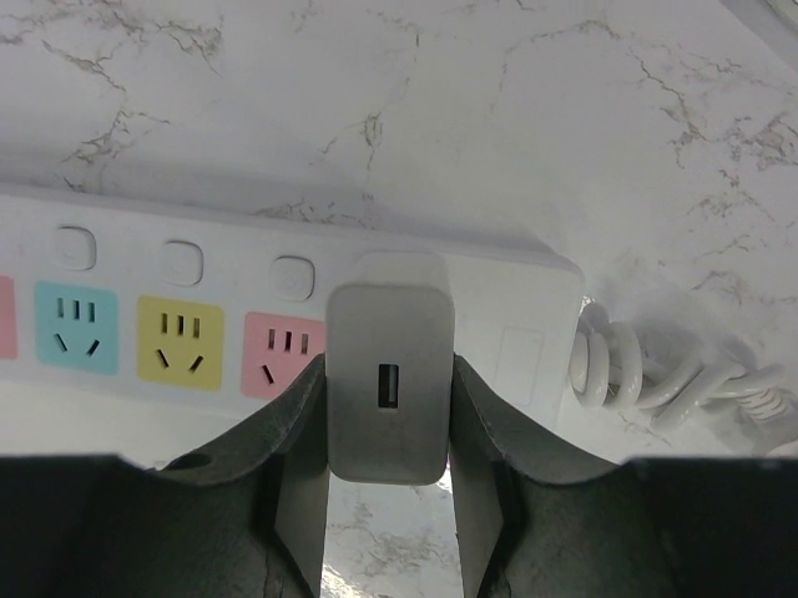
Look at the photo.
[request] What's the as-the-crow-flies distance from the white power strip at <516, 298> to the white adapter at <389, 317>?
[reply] Around 70 mm, point to point.
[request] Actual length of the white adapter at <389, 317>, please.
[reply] Around 61 mm long.
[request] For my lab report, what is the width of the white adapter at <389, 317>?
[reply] About 31 mm across.
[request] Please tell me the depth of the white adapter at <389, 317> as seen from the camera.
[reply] Somewhere near 119 mm.
